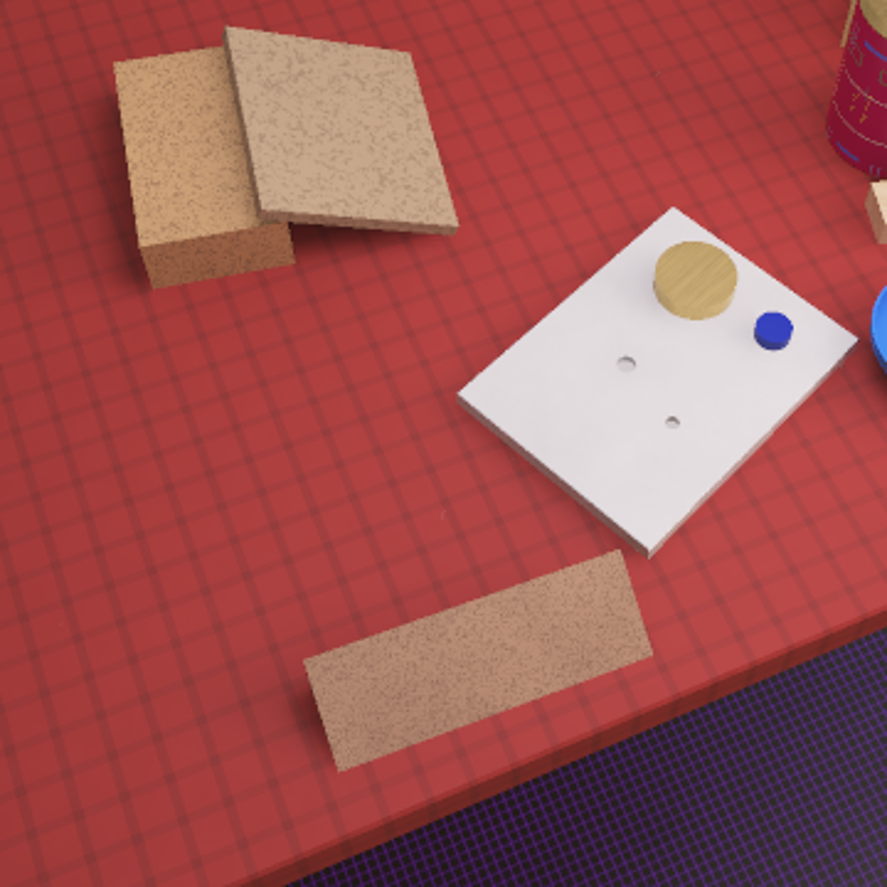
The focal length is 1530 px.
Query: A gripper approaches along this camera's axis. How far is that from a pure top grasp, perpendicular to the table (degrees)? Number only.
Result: 31
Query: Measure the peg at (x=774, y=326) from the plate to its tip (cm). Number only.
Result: 0.8
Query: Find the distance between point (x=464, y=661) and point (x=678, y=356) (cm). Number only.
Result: 20.5
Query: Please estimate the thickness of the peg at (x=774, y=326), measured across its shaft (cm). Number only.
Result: 2.0
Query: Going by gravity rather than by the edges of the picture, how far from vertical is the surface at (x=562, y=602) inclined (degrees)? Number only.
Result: 58
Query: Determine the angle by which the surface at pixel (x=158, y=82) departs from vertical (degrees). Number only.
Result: 90
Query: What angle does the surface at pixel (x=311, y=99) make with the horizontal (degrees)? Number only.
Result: 23
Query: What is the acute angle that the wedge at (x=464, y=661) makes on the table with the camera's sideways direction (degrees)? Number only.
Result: 19
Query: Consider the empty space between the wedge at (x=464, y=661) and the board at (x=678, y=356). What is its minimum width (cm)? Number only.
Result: 1.7
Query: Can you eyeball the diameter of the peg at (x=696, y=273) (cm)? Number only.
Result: 4.5
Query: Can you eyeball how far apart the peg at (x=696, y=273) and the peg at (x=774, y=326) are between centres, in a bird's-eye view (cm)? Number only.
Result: 5.1
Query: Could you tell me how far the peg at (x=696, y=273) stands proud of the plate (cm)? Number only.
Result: 1.2
